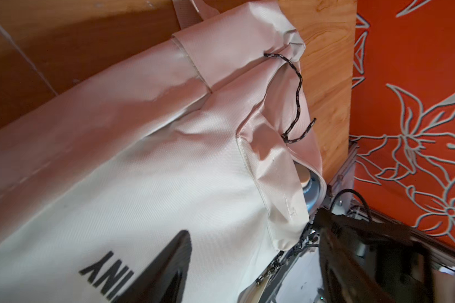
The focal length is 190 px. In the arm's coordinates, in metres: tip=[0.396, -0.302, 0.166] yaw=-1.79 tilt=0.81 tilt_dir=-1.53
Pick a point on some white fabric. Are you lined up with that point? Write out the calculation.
White fabric: pixel (154, 152)
Where the gripper would land if lowered vertically: (175, 176)
Error right in the image ≈ -0.012 m
Error up in the image ≈ 0.022 m
Image right, in the arm's axes = (cos(yaw), sin(yaw)) = (cos(-1.79), sin(-1.79)) = (-0.217, -0.976)
Image up, in the arm's axes = (-sin(yaw), cos(yaw)) = (0.976, -0.217)
Move = error right · image right + error up · image up = -0.012 · (-0.217, -0.976) + 0.022 · (0.976, -0.217) = (0.024, 0.007) m
Target = tip + move = (0.396, -0.302) + (0.024, 0.007) = (0.420, -0.295) m
Distance to move = √(0.024² + 0.007²) = 0.025 m
Lined up (within 0.02 m)? 0.025 ≥ 0.02, so no
